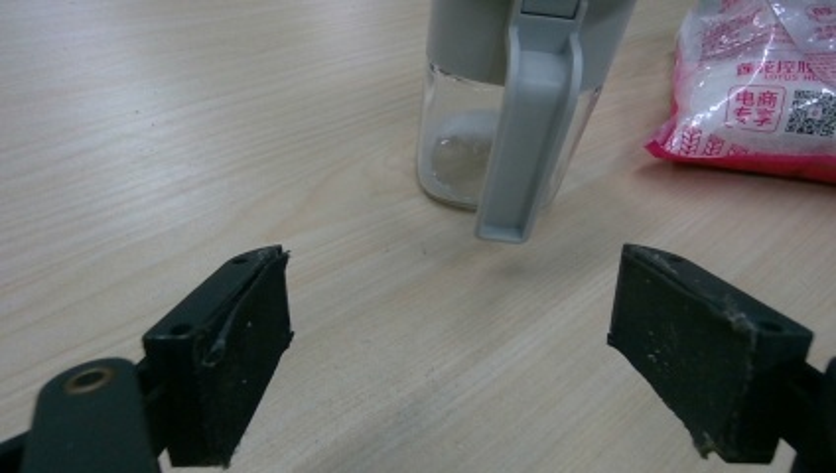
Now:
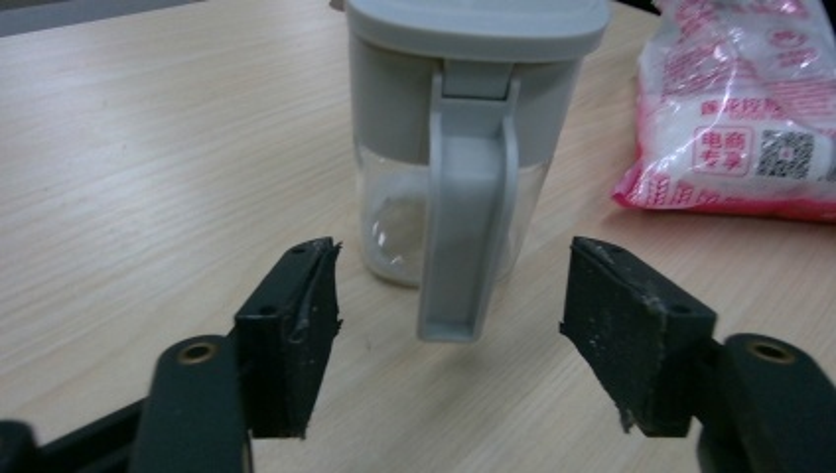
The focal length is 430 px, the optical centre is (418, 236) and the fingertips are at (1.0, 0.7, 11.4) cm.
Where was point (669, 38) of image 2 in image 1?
[710, 9]
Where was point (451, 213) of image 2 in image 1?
[520, 116]
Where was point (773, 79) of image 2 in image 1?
[810, 50]
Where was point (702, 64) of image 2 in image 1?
[741, 30]
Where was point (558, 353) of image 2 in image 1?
[593, 270]
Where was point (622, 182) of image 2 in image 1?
[656, 135]
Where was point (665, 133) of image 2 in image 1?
[700, 92]
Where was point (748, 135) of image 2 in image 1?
[780, 94]
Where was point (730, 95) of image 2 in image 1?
[766, 58]
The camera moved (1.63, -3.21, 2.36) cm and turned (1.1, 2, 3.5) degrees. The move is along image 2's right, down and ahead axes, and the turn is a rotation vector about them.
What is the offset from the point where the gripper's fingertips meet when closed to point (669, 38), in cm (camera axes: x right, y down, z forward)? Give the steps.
In image 1: (710, 9)
Lens distortion: small
Corrected for the turn = (710, 9) rotated by (-1.1, -2, -3.5) degrees = (672, 8)
Disparity in y = 8 - 38 = -30 px
Pixels from centre = 8 - 236 = -228 px
Depth = (focal length · move down - pixels from centre · move ahead) / disparity = (430 · (-3.21) - (-228) · 2.36) / (-30) = (-1380.3 - (-538.08)) / (-30) = -842.22 / (-30) = 28.1 cm
Right of the camera ≈ 16.6 cm
Down from the camera ≈ -13.1 cm
Offset = (right, down, depth) - fingertips = (16.6, -13.1, 28.1) - (1.0, 0.7, 11.4) = (15.6, -13.8, 16.7) cm
Would closing now pinch that exact spot? no
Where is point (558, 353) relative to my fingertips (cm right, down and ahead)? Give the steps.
In image 1: (593, 270)
Lens distortion: small
Corrected for the turn = (593, 270) rotated by (-1.1, -2, -3.5) degrees = (578, 268)
Disparity in y = 268 - 353 = -85 px
Pixels from centre = 268 - 236 = 32 px
Depth = (focal length · move down - pixels from centre · move ahead) / disparity = (430 · (-3.21) - 32 · 2.36) / (-85) = (-1380.3 - 75.52) / (-85) = -1455.82 / (-85) = 17.1 cm
Right of the camera = (x - centre x) · depth / focal length = (558 - 418) · 17.1 / 430 = 5.6 cm
Down from the camera = (y - centre y) · depth / focal length = (353 - 236) · 17.1 / 430 = 4.7 cm
Offset = (right, down, depth) - fingertips = (5.6, 4.7, 17.1) - (1.0, 0.7, 11.4) = (4.6, 4.0, 5.7) cm
Would closing now pinch that exact spot? no
